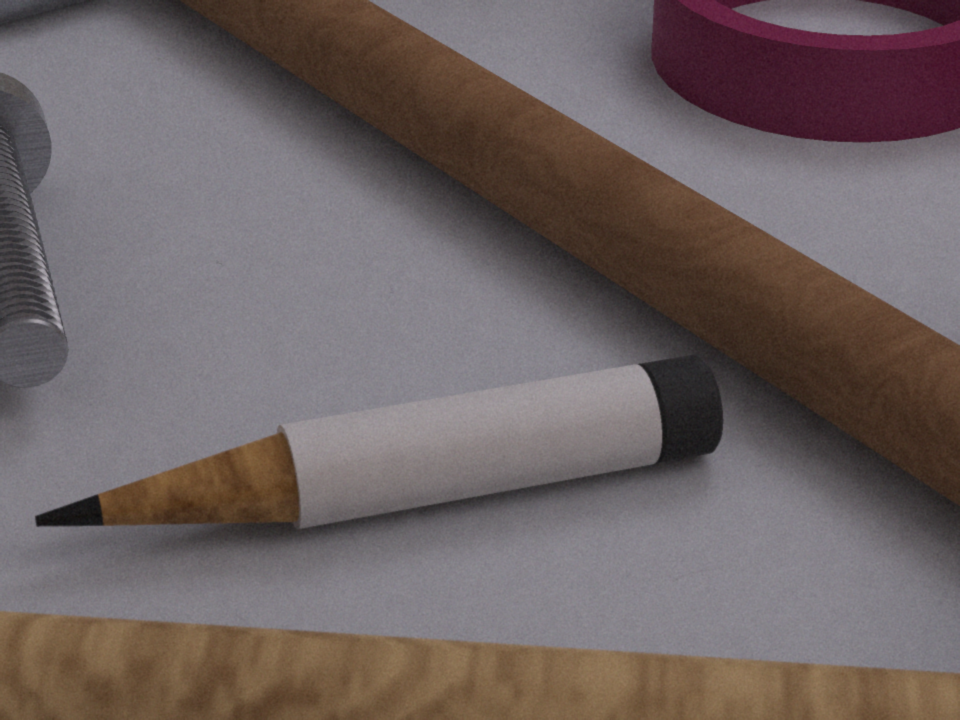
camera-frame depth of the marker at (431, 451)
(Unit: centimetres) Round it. 39 cm
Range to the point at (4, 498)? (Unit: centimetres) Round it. 41 cm
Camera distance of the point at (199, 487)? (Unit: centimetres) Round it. 39 cm
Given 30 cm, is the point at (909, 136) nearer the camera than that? No
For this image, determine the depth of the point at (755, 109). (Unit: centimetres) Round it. 53 cm
